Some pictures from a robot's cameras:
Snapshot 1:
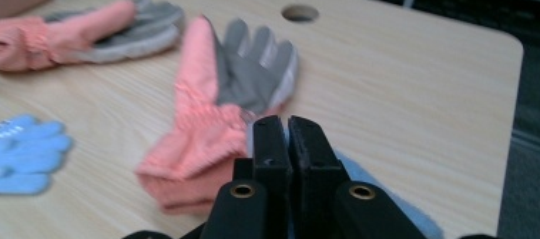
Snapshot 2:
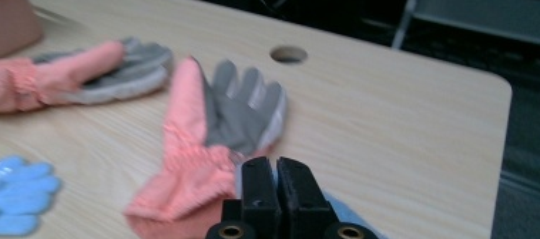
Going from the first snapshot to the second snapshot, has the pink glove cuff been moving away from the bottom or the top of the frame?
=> the top
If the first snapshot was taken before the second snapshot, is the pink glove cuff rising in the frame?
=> no
